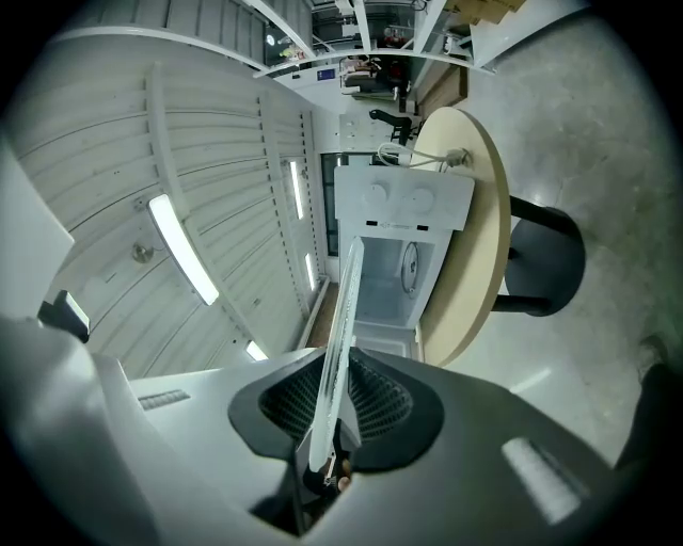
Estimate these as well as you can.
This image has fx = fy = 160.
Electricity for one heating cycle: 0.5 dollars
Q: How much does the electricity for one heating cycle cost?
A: 0.5 dollars
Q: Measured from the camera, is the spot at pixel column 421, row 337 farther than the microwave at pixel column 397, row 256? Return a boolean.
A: False
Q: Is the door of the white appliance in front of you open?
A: Yes, it's open.
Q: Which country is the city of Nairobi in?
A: Kenya
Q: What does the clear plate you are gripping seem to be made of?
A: Glass
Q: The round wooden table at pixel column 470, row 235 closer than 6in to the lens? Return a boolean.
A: False
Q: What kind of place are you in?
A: You are in an indoor workshop-like space with white panelled surfaces and bright strip lights.
